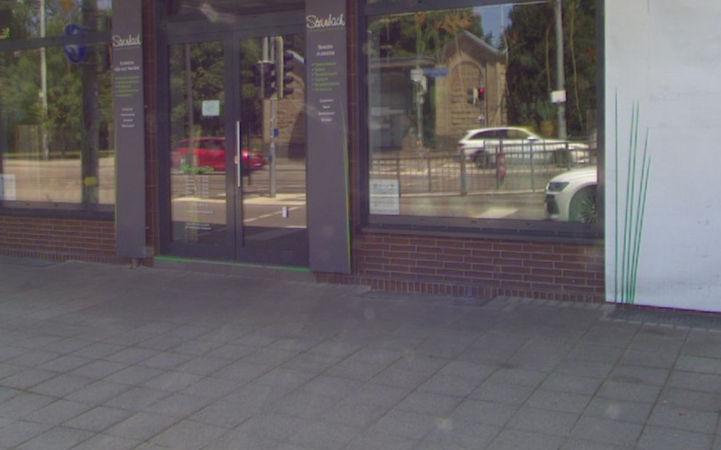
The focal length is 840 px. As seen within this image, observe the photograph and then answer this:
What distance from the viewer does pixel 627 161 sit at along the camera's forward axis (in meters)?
6.39

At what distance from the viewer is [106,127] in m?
9.59

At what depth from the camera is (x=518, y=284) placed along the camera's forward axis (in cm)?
686

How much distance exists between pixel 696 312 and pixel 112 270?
5.39 metres

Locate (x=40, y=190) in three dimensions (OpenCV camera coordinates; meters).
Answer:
(-3.76, -0.38, 9.59)

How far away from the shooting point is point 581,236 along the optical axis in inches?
261

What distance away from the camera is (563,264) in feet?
22.0

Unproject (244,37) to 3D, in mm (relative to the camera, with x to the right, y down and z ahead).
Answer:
(-1110, -1718, 7839)

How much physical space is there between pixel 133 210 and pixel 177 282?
107cm

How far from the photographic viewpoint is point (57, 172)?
32.0 feet

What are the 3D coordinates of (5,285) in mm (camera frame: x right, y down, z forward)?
(-3356, 556, 7760)

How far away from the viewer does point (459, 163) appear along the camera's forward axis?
795 centimetres

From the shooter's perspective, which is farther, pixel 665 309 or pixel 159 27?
pixel 159 27

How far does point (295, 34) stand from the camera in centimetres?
761

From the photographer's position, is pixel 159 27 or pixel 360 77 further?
pixel 159 27

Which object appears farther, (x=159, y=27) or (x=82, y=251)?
(x=82, y=251)

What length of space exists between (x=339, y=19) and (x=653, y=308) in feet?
11.0

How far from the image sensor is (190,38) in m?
8.17

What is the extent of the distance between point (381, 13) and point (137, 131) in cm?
280

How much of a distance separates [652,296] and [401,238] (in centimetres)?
203

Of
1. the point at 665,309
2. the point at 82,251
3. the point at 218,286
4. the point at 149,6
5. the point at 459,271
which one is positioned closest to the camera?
the point at 665,309

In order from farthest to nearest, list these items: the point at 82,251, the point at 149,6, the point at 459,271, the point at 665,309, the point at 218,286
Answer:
1. the point at 82,251
2. the point at 149,6
3. the point at 218,286
4. the point at 459,271
5. the point at 665,309

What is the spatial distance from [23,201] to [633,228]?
21.7 feet
